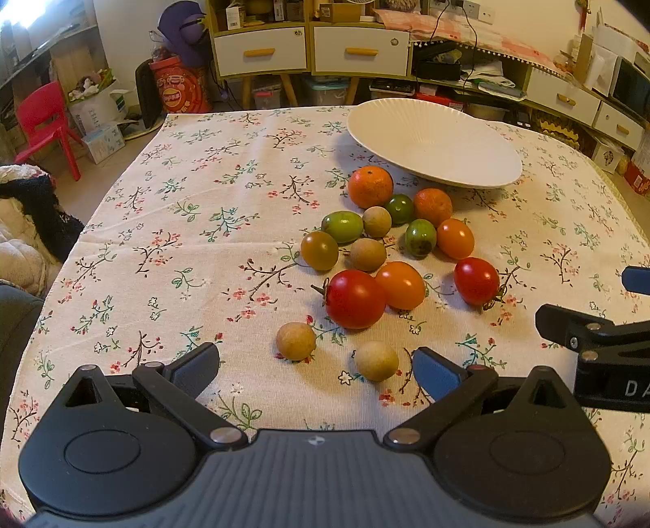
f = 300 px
(1) Could you tell me whether the small fruit at [294, 338] would fit into a gap 5.7 cm wide? (yes/no)
Solution: yes
(2) The white plate is how far from the camera in cm? Reply in plain English.
Solution: That's 34.5 cm.
